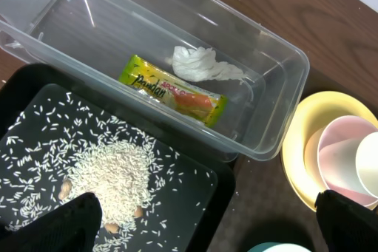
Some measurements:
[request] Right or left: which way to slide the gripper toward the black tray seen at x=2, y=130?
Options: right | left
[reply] left
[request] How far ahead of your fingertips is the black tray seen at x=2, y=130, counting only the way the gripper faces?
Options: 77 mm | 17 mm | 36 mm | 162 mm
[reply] 162 mm
